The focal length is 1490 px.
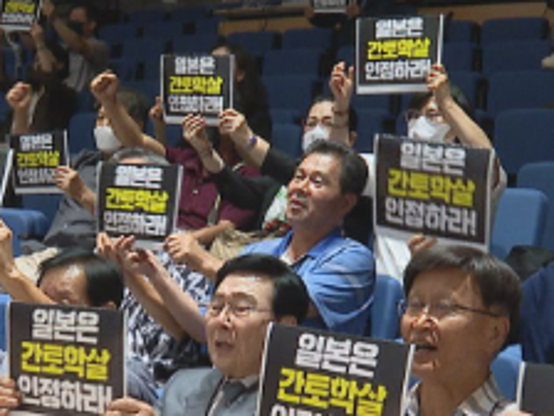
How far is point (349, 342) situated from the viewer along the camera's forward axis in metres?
2.15

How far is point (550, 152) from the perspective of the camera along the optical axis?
566cm

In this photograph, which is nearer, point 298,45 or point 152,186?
point 152,186

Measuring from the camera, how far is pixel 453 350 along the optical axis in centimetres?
239

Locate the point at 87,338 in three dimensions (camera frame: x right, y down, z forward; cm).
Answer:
(-32, 22, 251)

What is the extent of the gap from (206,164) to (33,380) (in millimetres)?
2130

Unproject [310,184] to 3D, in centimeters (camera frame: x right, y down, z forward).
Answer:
(8, -5, 350)

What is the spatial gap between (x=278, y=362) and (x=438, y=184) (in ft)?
3.39

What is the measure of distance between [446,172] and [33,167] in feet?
6.40

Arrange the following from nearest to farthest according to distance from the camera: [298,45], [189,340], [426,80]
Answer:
[189,340] → [426,80] → [298,45]

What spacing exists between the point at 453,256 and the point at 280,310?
1.31 ft

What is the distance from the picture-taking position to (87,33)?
8393 mm

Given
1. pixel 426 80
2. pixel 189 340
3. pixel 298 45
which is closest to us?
pixel 189 340

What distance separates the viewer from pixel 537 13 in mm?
8765

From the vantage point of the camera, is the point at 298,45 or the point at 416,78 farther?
the point at 298,45

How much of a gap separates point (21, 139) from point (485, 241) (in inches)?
84.6

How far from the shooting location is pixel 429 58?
431 centimetres

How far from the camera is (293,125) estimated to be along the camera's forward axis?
6251 mm

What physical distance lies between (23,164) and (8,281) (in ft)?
4.69

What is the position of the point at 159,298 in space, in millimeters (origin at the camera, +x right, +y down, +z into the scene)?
(-258, 198, 3267)

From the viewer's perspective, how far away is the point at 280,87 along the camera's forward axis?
7.14m

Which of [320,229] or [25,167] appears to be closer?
[320,229]

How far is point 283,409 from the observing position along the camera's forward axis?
7.23ft
